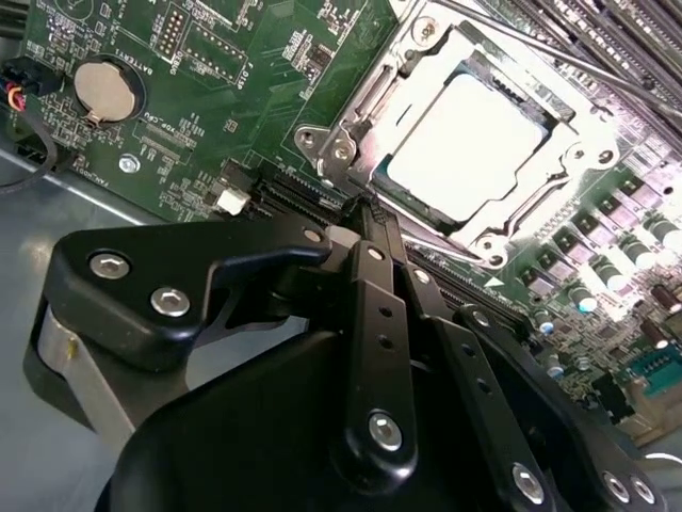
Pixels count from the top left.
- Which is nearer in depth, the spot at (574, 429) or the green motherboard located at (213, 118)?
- The spot at (574, 429)
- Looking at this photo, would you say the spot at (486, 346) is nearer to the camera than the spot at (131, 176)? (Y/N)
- Y
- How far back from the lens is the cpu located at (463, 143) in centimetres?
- About 14.6 cm
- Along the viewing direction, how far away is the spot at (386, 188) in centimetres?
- About 16.0 cm
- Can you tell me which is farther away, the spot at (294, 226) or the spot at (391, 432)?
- The spot at (294, 226)
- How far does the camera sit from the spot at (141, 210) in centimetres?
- About 17.3 cm
